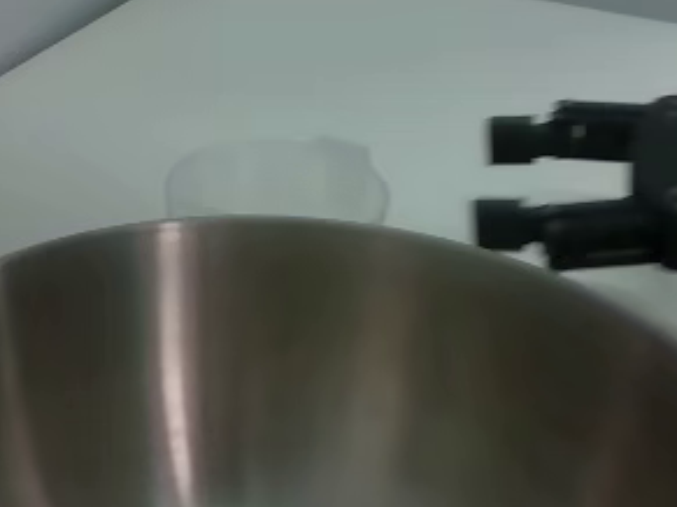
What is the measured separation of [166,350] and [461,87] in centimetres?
36.5

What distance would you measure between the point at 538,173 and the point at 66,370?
320mm

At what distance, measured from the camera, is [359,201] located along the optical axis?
605 mm

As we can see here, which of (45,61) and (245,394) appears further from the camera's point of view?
(45,61)

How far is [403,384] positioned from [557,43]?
426 mm

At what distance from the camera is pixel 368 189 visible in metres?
0.616

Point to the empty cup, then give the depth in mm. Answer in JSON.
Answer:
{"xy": [278, 184], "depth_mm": 612}

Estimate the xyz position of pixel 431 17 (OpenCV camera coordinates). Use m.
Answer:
(0.052, -0.134, 0.811)

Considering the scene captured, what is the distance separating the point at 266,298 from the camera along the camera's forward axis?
0.401 m

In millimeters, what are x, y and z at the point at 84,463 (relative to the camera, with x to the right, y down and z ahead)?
(-69, 57, 381)

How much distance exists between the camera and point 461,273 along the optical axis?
39.5cm

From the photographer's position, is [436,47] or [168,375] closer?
[168,375]

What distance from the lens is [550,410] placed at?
1.247 ft

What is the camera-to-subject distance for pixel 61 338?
0.374 m

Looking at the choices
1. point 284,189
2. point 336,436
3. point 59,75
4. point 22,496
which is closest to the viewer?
point 22,496

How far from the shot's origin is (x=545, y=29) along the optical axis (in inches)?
31.67

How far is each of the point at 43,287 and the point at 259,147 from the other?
28.2cm

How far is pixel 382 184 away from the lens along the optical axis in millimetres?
618
